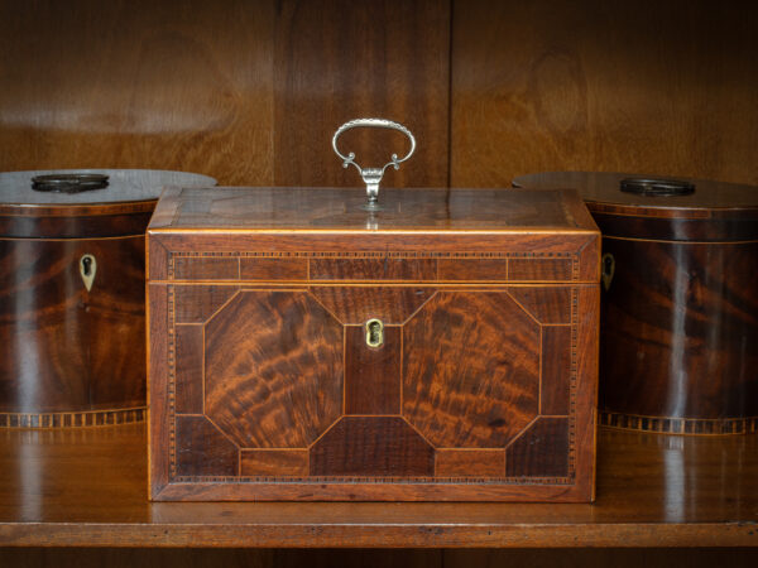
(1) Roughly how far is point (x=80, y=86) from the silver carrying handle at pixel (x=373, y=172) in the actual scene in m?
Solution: 0.378 metres.
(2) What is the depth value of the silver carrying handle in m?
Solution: 0.930 metres.
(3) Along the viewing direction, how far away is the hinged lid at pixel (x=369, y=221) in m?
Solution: 0.875 metres.
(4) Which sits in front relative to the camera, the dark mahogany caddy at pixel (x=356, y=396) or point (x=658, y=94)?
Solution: The dark mahogany caddy at pixel (x=356, y=396).
